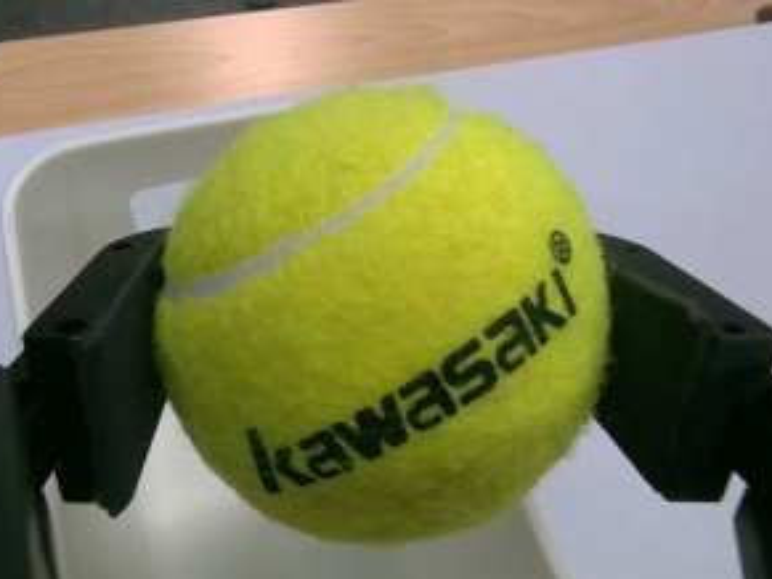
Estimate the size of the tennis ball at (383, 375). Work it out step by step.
Actual span ≈ 5.2 cm
Edge pixels: (383, 91), (383, 543)
Span in the image = 543 − 91 = 452 px
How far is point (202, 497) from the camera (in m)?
0.21
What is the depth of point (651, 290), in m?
0.08
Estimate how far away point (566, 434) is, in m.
0.07
